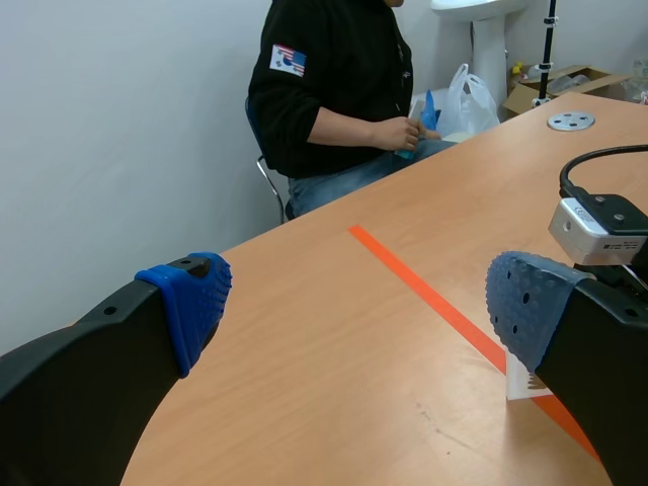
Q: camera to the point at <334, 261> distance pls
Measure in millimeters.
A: About 561 millimeters
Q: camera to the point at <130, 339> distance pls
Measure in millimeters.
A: About 82 millimeters
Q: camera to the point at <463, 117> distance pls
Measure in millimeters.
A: About 1886 millimeters
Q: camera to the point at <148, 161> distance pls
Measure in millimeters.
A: About 898 millimeters
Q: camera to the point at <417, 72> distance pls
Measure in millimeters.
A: About 2430 millimeters
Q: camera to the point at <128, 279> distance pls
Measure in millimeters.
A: About 922 millimeters
